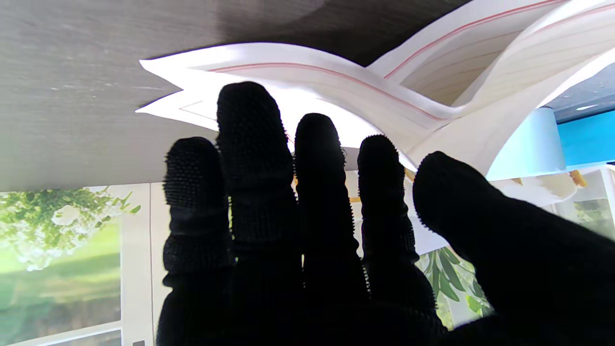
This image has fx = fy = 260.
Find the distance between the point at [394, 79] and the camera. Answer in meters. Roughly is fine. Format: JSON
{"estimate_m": 0.14}
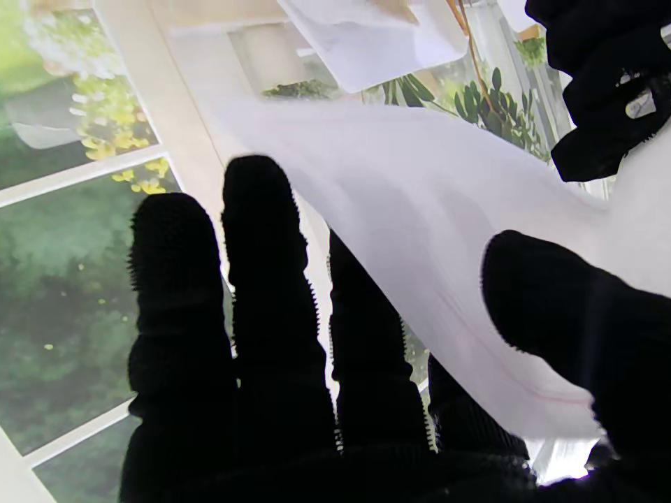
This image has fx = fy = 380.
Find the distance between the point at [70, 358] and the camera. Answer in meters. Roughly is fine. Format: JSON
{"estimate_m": 0.36}
